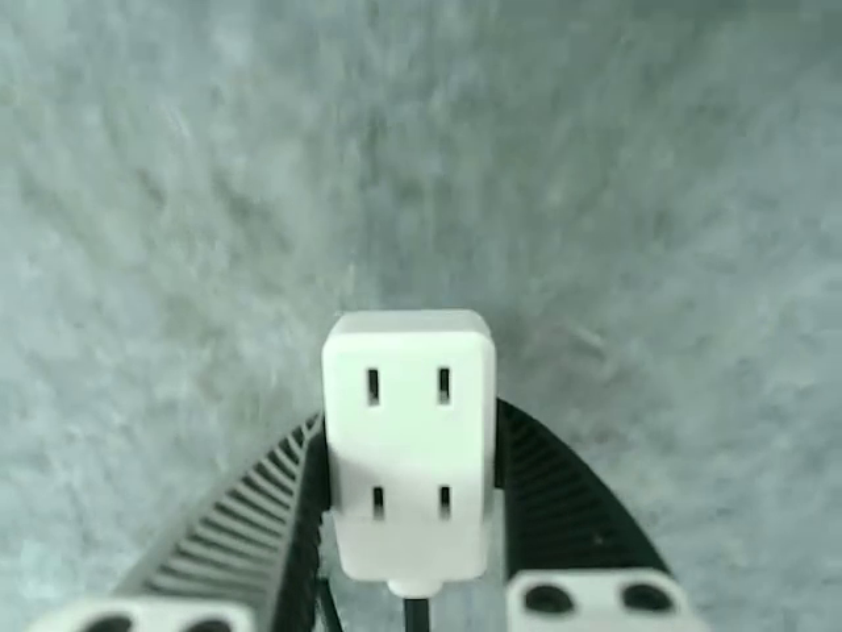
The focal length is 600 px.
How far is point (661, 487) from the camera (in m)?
0.15
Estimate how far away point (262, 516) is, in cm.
9.0
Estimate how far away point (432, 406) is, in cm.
10.2
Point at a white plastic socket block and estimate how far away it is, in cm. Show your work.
Location: (411, 385)
Edge pixels: (329, 454), (492, 454)
Span in pixels = 492 − 329 = 163 px
True span ≈ 2.9 cm
Depth = focal length × true span ÷ span in pixels = 600 × 2.9 ÷ 163 = 10.7 cm
